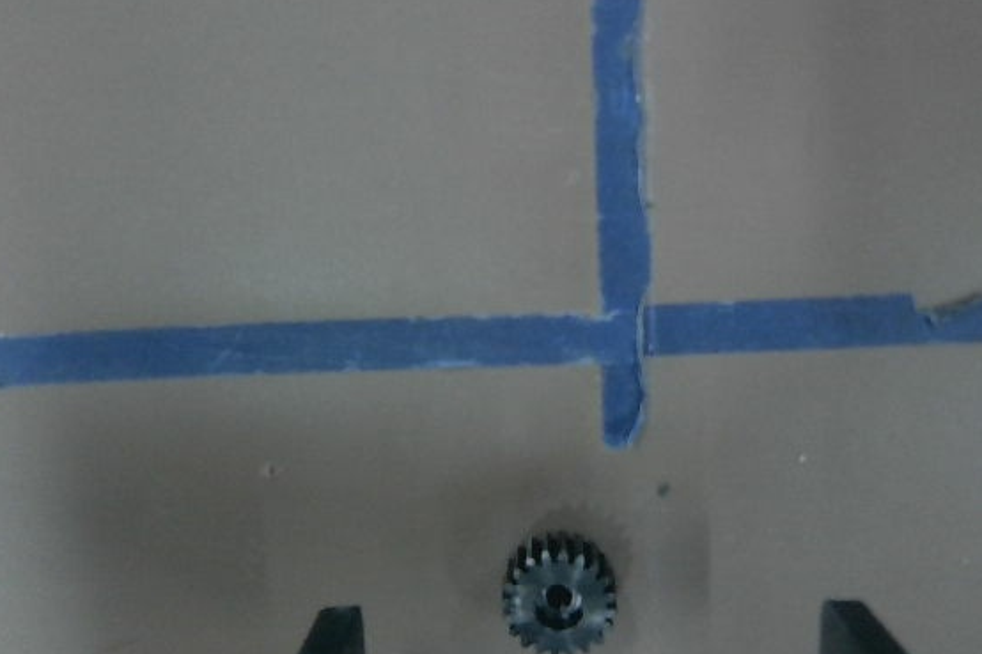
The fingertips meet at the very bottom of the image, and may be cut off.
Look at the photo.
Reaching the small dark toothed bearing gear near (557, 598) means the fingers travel 0.006 m left, 0.006 m up and 0.000 m back.
